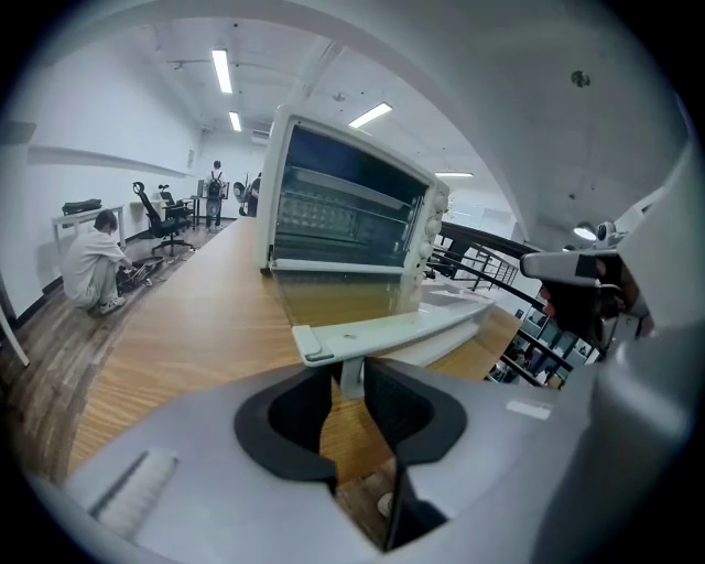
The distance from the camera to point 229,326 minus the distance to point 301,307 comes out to -6.5 centimetres.
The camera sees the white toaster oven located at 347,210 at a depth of 32.6 centimetres.
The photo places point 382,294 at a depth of 29.2 centimetres.
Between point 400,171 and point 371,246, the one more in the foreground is point 400,171.
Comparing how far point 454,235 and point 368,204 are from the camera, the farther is point 454,235.
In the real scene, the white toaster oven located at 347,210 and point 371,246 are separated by 11.3 centimetres, point to point.
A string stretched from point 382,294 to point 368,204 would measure 19.5 centimetres.
